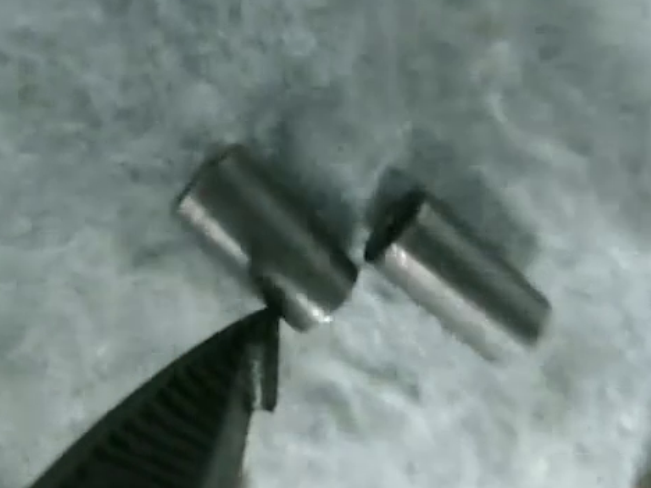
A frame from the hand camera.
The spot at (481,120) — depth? 4.8 in
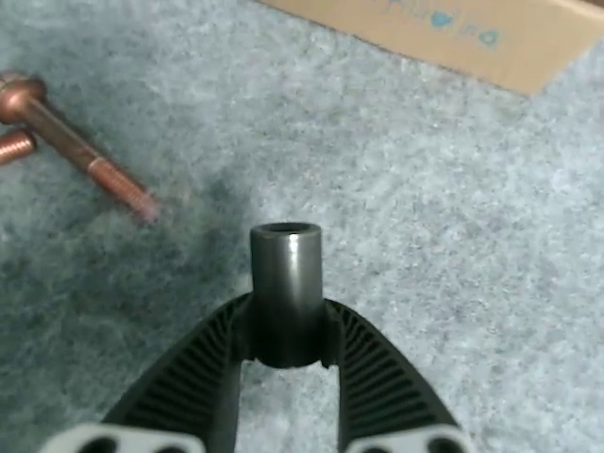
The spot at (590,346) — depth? 7.1 in
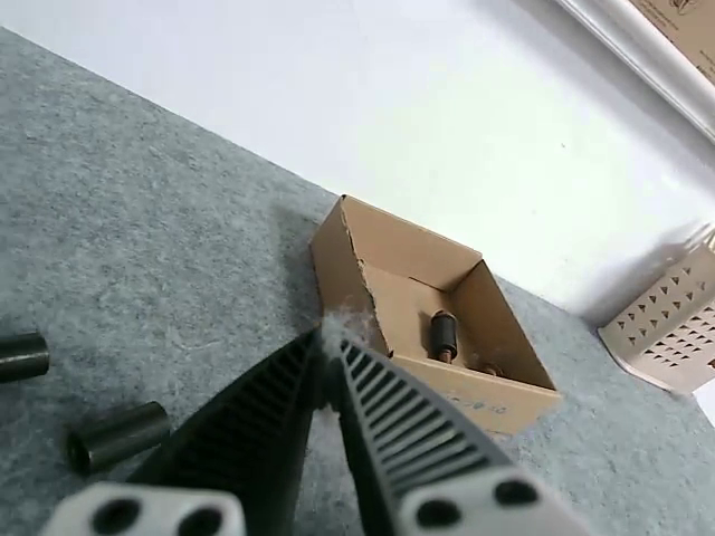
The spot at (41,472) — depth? 7.2 in
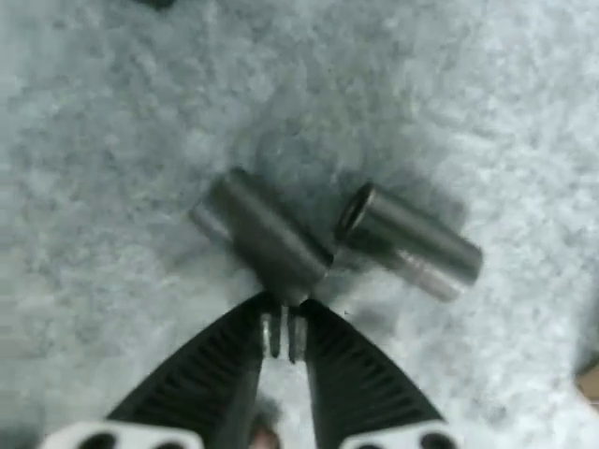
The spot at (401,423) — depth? 3.2 in
